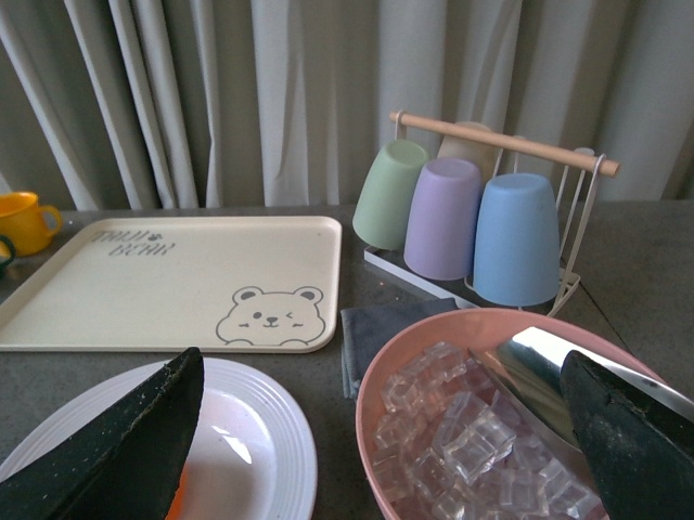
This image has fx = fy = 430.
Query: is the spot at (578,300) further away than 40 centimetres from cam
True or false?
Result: true
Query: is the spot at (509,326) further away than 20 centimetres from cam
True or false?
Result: true
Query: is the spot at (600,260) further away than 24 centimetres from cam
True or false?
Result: true
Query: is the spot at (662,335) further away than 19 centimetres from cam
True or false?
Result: true
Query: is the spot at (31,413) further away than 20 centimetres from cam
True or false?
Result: true
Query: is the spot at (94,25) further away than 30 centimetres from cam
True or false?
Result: true
